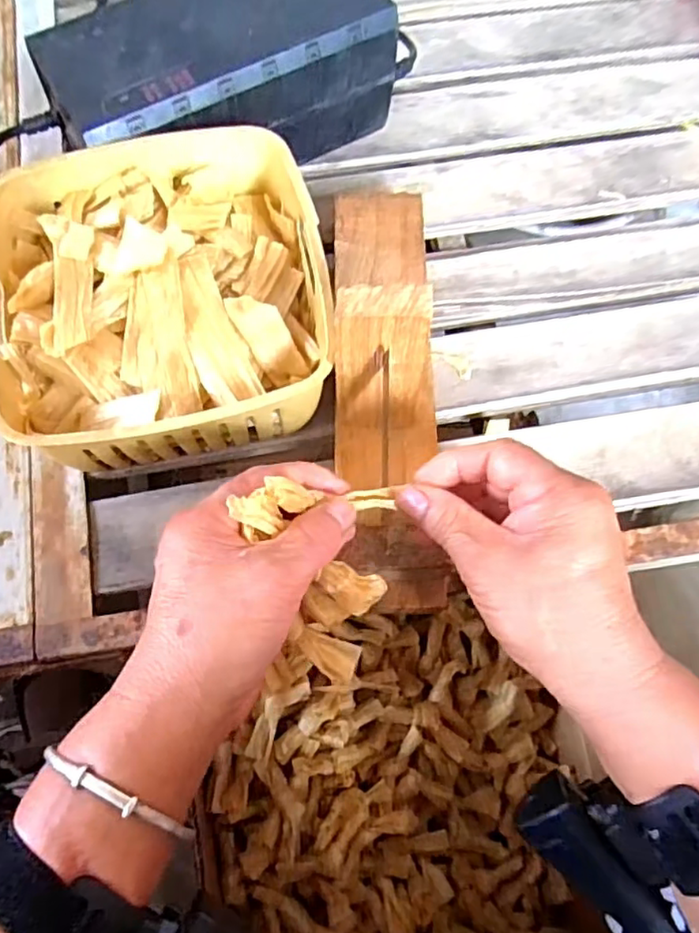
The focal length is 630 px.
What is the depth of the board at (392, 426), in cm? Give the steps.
Edge pixels: (371, 191), (403, 612)
Actual size: about 22.9 cm
Size in pixels = sqrt((403 - 371)^2 + (612 - 191)^2) = 422 px
Depth = focal length * actual size / size in pixels = 630 * 22.9 / 422 = 34.2 cm
